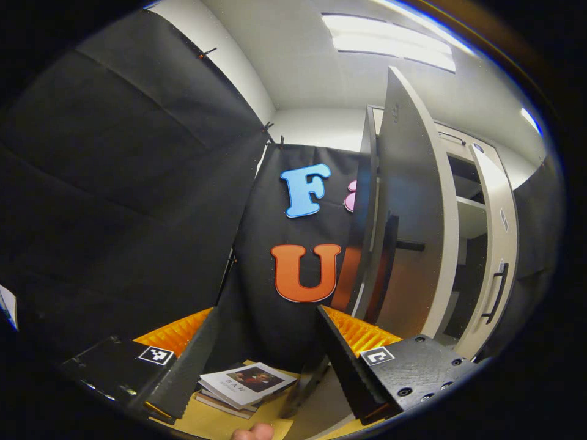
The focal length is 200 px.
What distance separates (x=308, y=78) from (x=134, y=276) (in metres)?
2.304

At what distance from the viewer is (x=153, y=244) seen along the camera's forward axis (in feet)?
1.565

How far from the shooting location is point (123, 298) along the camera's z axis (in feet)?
1.192

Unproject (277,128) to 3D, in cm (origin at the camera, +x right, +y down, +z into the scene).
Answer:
(-14.9, -119.5, 200.8)

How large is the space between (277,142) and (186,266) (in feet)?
3.453

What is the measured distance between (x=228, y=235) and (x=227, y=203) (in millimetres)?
152

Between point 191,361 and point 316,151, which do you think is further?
point 316,151

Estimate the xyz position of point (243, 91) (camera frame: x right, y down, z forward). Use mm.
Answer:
(-420, -1371, 1408)

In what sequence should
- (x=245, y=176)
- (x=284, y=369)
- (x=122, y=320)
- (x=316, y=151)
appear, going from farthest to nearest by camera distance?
(x=316, y=151), (x=245, y=176), (x=284, y=369), (x=122, y=320)

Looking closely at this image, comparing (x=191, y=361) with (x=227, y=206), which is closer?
(x=191, y=361)

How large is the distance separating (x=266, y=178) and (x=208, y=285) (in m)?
0.658

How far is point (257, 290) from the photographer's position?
2.463 feet

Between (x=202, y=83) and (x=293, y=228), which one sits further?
(x=293, y=228)

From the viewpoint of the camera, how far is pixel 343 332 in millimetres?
104

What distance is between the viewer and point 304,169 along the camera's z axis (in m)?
1.025

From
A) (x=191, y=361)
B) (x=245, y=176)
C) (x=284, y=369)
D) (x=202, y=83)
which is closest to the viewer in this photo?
(x=191, y=361)

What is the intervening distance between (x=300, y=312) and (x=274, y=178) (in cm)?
75.3

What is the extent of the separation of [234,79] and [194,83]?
1.148 m

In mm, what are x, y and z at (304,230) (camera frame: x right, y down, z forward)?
(49, 52, 885)

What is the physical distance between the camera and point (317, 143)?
5.875ft

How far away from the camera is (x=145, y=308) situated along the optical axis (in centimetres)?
42.8

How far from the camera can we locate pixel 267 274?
78.4 centimetres

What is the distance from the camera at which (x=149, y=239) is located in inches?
18.41
